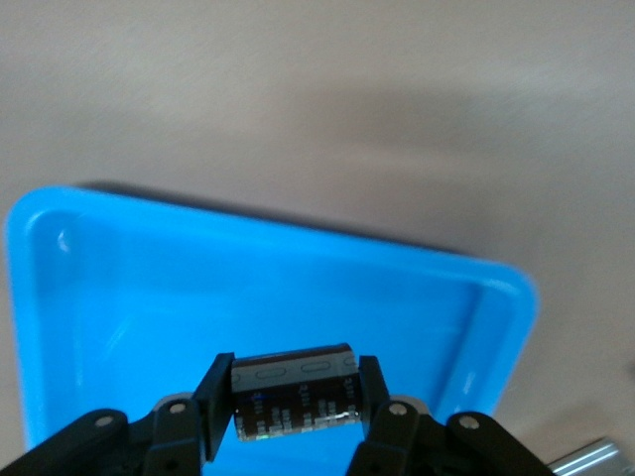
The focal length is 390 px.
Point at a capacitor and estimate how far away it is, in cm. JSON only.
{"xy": [303, 391], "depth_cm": 13.3}
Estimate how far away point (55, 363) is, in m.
0.275
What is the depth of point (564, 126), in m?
0.239
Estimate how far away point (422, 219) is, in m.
0.258
